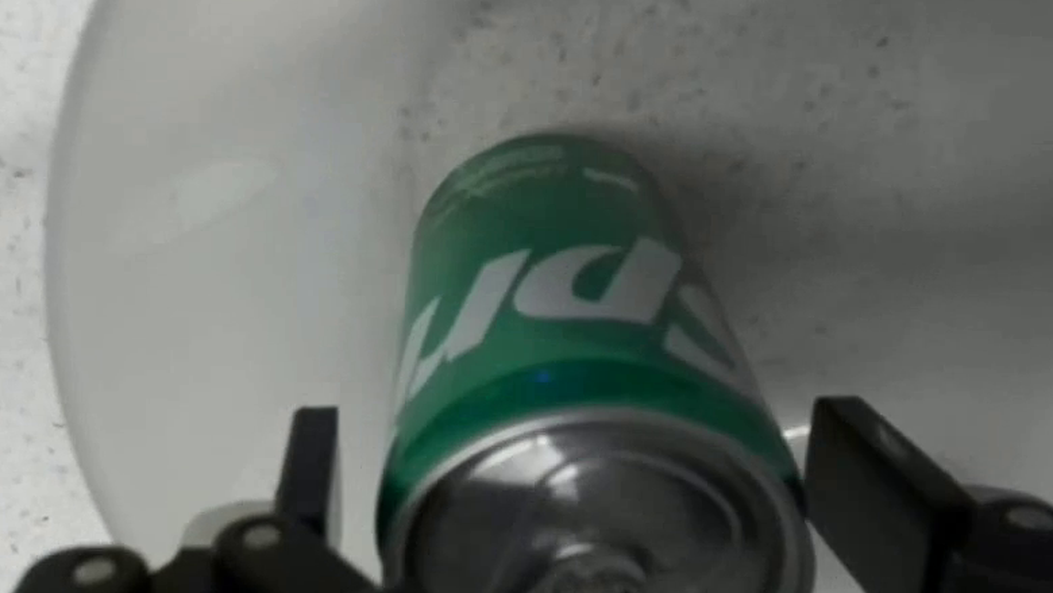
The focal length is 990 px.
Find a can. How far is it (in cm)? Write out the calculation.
Pixel: (590, 513)
Edges: (394, 419), (755, 387)
Apparent size = sqrt((755 - 394)^2 + (419 - 387)^2) = 362 px
Physical size ≈ 5.2 cm
Depth = focal length * physical size / apparent size = 990 * 5.2 / 362 = 14.2 cm
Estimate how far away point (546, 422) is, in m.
0.131
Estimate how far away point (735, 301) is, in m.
0.223
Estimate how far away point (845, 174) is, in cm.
20.8
